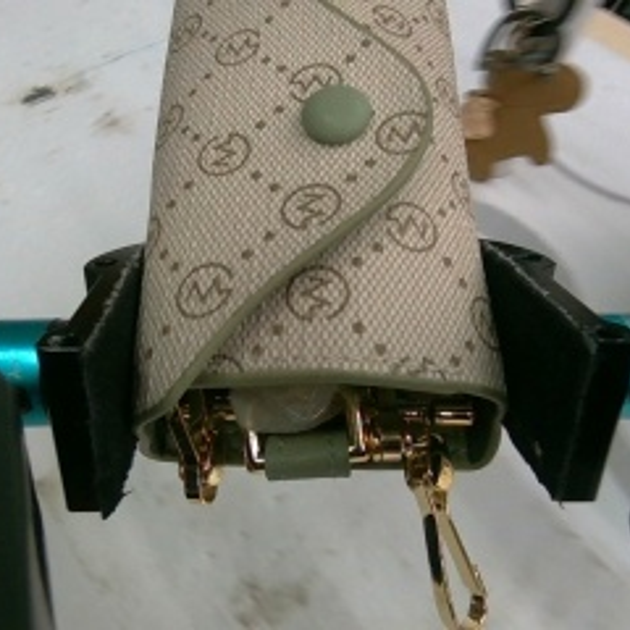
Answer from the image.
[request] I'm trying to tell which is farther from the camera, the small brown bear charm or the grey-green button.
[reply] the small brown bear charm
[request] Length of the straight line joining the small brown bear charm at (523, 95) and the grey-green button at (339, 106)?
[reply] 14.5 cm
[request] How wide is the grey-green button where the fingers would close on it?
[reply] 1.1 cm
